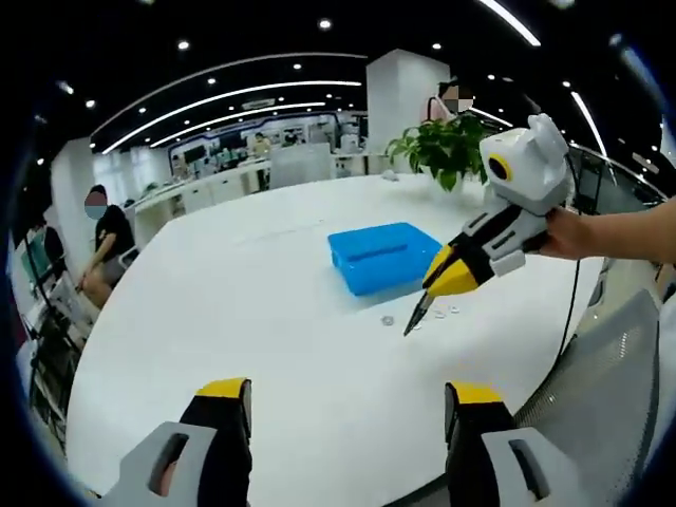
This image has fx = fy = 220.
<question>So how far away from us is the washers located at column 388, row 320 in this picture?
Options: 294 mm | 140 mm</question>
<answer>294 mm</answer>
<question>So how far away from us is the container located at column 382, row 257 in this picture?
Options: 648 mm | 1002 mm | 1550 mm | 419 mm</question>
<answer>419 mm</answer>
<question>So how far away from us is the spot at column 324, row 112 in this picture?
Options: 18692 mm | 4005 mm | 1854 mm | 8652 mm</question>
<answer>4005 mm</answer>
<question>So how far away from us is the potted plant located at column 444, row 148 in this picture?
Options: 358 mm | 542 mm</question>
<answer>542 mm</answer>
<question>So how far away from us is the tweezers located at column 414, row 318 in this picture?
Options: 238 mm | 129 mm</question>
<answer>238 mm</answer>
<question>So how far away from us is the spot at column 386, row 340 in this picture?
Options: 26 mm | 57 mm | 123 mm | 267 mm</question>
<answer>267 mm</answer>
